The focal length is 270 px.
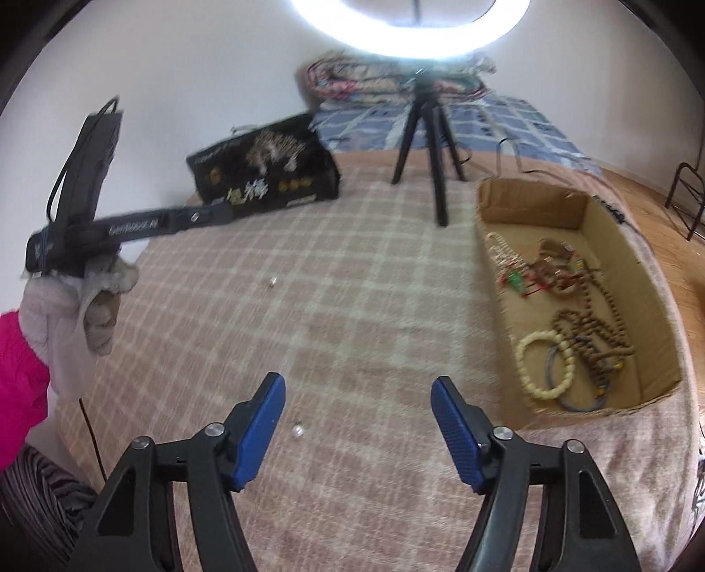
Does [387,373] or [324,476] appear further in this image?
[387,373]

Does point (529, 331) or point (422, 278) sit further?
point (422, 278)

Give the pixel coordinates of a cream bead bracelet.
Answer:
[547, 365]

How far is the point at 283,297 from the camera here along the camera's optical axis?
289 millimetres

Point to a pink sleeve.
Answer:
(19, 374)

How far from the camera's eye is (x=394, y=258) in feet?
0.959

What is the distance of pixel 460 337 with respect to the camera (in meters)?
0.219

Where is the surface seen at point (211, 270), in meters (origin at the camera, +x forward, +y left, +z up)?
(0.350, 0.206, 0.051)

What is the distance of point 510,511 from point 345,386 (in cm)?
18.0

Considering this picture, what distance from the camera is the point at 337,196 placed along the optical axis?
0.401 m

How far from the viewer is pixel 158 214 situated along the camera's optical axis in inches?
5.32

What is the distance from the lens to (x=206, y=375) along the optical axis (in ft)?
0.805

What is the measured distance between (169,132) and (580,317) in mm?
828

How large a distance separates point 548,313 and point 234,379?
0.306 meters

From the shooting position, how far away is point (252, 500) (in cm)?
16.5

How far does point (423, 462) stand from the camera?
165 millimetres

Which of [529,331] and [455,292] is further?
[455,292]

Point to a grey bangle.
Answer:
(577, 378)

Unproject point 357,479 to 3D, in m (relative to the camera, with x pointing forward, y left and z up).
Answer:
(0.167, -0.002, -0.125)

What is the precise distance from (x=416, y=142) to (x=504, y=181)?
0.378 metres
